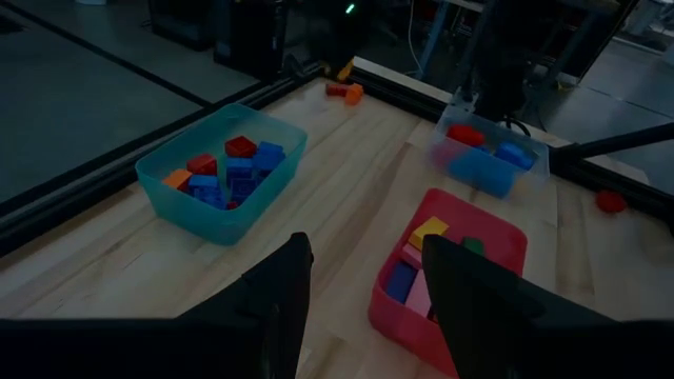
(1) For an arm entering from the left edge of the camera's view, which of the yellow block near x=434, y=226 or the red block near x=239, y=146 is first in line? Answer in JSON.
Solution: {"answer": "the red block"}
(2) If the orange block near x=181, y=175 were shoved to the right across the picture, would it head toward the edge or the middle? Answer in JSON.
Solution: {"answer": "the middle"}
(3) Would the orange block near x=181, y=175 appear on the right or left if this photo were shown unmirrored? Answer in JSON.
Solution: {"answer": "left"}
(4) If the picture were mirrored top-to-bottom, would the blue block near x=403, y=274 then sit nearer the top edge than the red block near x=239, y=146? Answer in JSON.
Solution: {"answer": "yes"}
